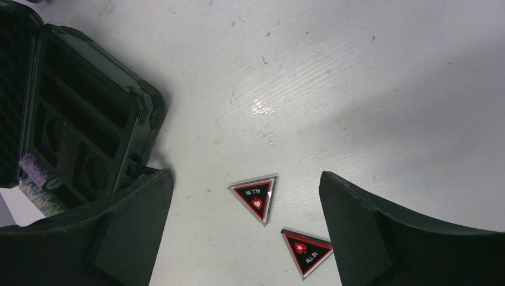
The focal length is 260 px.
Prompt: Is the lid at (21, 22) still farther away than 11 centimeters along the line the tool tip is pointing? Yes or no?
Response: yes

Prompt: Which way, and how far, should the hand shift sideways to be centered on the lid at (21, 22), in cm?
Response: 31.3 to the left

